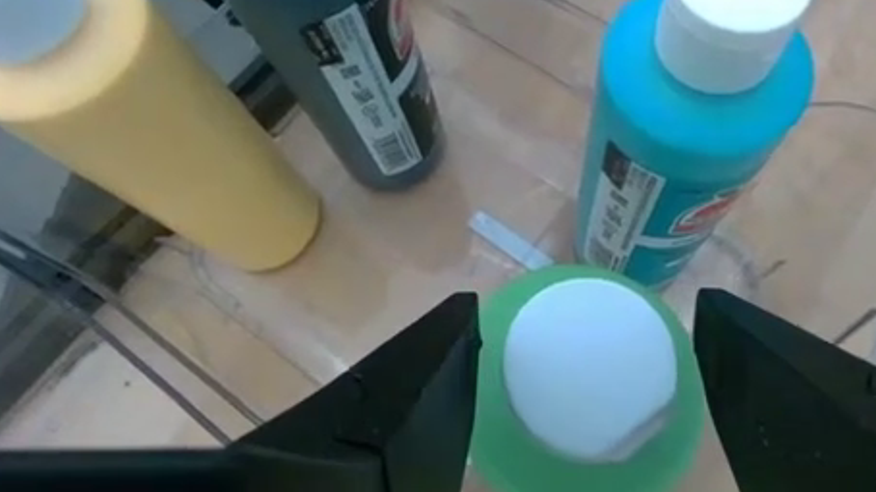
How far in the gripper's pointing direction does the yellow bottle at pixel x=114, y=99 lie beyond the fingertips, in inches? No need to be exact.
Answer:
2 in forward.
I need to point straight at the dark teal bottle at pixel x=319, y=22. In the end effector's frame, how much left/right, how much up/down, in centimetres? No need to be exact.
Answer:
It's 7 cm to the left and 4 cm up.
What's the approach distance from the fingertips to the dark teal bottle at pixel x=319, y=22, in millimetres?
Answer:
81 mm from the fingertips.
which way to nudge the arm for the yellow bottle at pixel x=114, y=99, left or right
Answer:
Left, judging by the image.
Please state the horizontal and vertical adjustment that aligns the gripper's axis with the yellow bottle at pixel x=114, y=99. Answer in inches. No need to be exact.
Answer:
Aligning the claw with the yellow bottle at pixel x=114, y=99 in the gripper's own frame takes 4 in to the left and 1 in up.
